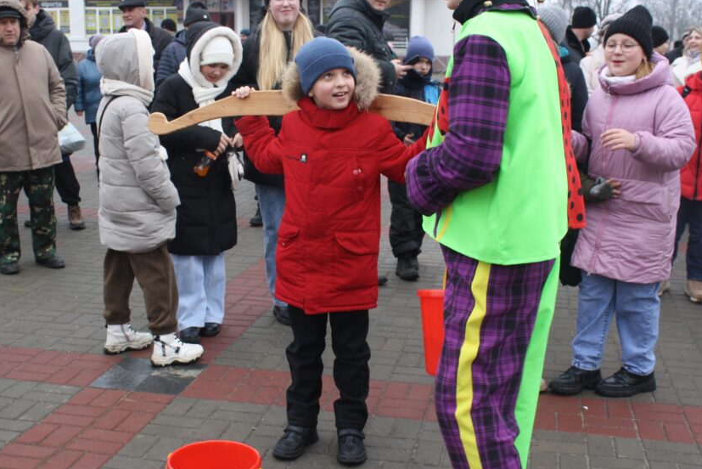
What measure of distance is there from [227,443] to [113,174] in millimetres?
2257

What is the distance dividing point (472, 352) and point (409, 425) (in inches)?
65.3

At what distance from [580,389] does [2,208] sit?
4960 mm

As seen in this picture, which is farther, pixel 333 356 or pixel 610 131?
pixel 333 356

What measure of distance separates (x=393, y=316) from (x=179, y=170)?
76.6 inches

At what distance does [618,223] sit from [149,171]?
102 inches

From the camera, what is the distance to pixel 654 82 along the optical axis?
14.6 ft

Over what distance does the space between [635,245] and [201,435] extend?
246 centimetres

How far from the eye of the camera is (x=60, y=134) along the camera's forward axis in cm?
810

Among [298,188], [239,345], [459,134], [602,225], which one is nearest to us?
[459,134]

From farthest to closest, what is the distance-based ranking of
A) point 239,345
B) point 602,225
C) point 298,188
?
1. point 239,345
2. point 602,225
3. point 298,188

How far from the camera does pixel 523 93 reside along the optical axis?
266 cm

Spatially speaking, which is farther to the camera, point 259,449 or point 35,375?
point 35,375

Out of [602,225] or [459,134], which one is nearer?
[459,134]

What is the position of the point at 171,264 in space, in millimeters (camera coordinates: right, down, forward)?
(-1087, 183, 5169)

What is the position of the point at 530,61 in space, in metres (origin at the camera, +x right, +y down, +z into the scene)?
(0.56, -0.54, 2.67)

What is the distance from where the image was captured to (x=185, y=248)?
5277 millimetres

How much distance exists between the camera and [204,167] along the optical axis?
5109mm

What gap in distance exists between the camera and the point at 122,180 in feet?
16.3

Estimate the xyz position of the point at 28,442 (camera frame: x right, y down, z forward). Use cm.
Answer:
(-155, 100, 408)

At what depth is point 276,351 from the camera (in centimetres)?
541

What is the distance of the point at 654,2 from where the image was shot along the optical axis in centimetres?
7498

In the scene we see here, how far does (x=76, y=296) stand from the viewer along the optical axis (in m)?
6.59
